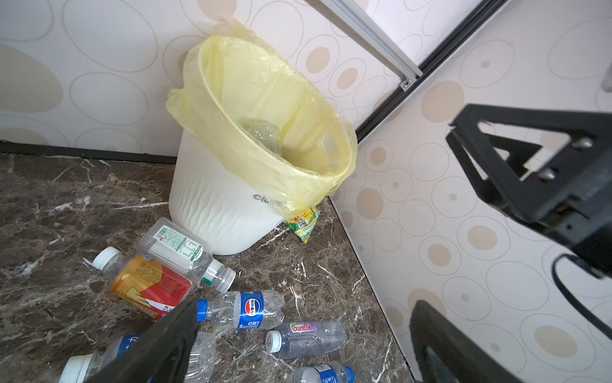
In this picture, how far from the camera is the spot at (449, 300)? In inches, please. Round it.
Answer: 23
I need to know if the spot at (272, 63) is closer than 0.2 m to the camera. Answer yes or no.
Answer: No
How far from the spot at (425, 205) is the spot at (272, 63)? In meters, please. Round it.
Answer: 0.54
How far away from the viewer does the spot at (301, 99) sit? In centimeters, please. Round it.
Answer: 44
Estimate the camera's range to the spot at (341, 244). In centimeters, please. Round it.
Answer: 70
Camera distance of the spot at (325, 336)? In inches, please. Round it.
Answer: 17
